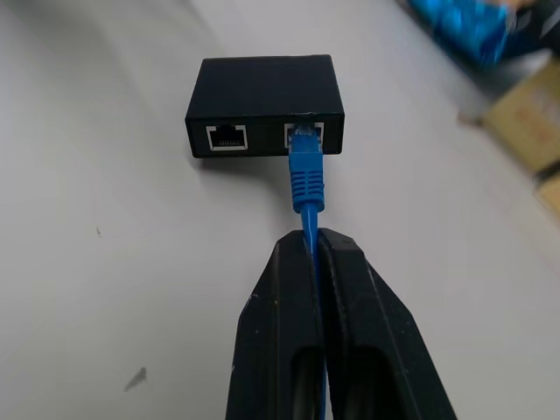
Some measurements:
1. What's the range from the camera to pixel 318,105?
0.128 metres
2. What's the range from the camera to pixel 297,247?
0.083 metres
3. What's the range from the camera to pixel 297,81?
0.139 metres
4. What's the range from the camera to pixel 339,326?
0.063 metres
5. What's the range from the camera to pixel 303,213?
0.109 metres
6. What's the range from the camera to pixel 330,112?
0.125 metres
